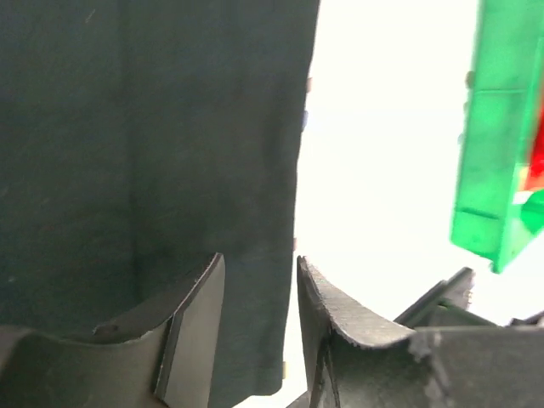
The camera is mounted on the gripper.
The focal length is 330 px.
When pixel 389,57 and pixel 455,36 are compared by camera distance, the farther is pixel 455,36.
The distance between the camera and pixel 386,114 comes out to 25 centimetres.
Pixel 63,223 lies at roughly 13 centimetres from the camera.
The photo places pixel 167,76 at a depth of 14 centimetres.
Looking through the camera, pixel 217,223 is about 18 centimetres away.
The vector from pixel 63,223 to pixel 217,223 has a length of 7 centimetres.
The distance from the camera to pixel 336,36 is 20 centimetres.
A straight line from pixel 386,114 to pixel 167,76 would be 17 centimetres long.
